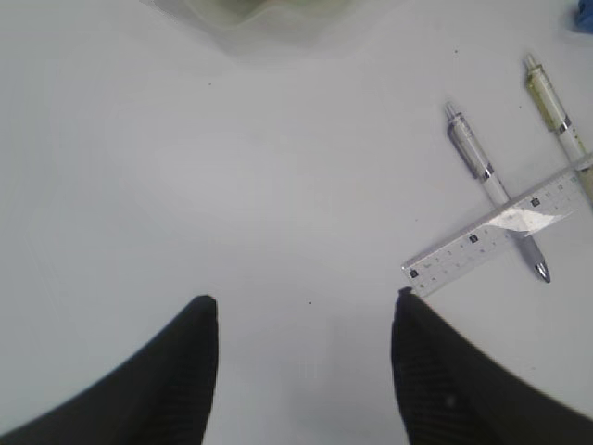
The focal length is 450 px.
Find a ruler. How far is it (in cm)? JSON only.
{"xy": [557, 197], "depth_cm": 32.4}
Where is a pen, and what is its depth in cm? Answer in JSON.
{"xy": [461, 136], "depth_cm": 33.2}
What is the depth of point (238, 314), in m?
0.331
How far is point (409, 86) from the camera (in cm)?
34.1
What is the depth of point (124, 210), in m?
0.335
